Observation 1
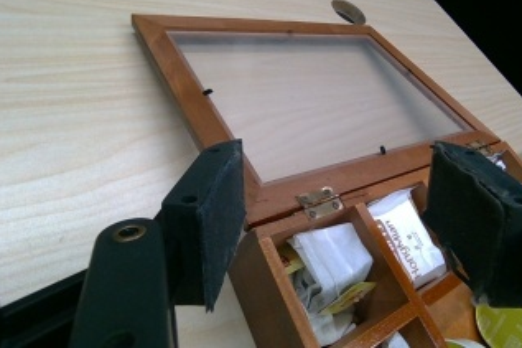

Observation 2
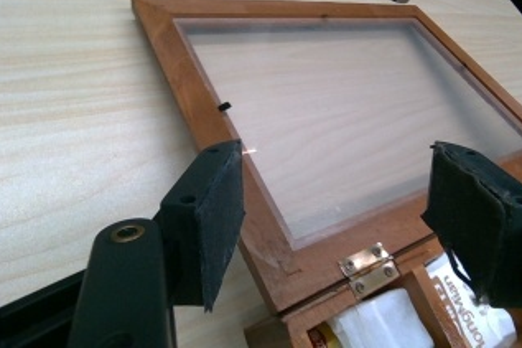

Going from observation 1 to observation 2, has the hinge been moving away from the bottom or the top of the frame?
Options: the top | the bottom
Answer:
the top
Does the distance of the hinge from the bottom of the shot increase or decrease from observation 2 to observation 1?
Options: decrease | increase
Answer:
increase
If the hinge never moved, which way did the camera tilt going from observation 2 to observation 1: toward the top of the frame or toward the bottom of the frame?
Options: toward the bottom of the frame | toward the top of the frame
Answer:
toward the bottom of the frame
